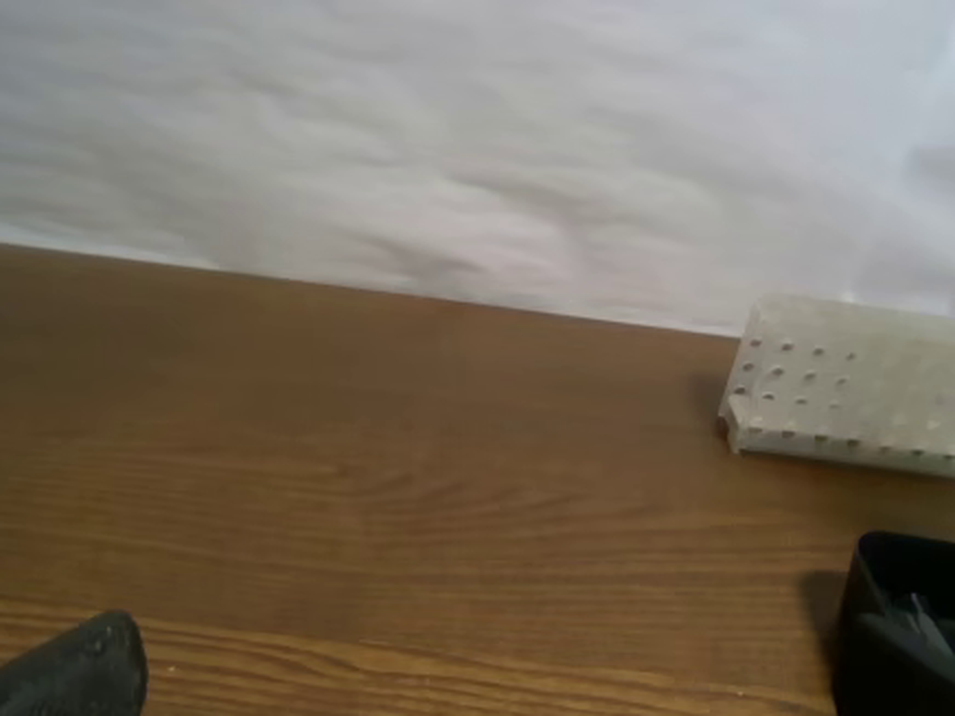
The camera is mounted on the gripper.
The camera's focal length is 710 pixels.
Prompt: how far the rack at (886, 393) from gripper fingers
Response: 17.3 in

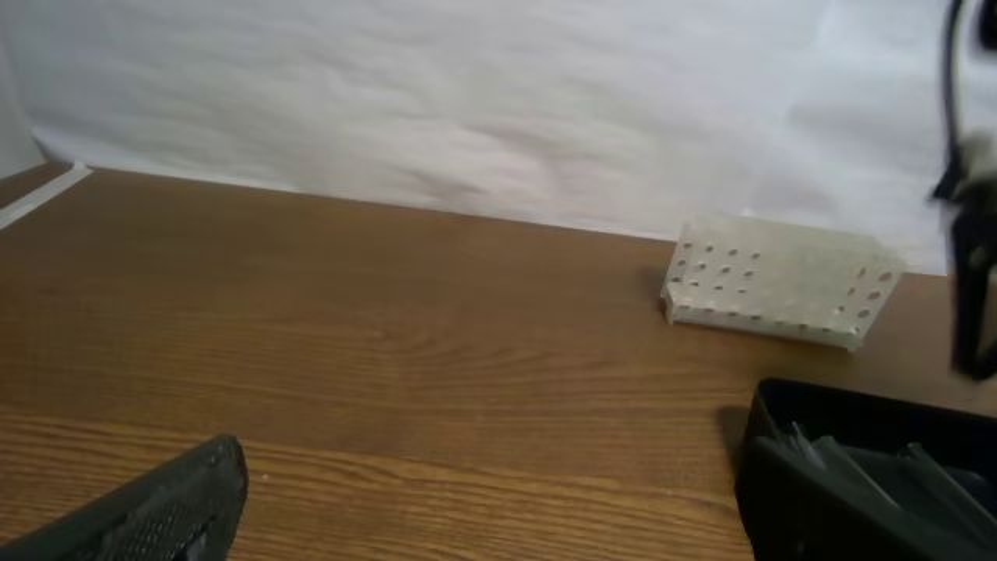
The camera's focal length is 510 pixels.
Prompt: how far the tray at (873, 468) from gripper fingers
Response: 14.5 in

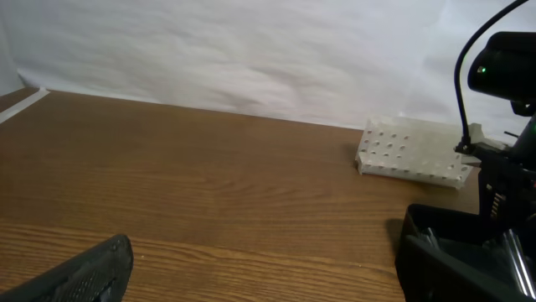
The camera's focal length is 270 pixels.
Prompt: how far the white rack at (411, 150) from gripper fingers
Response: 17.2 in

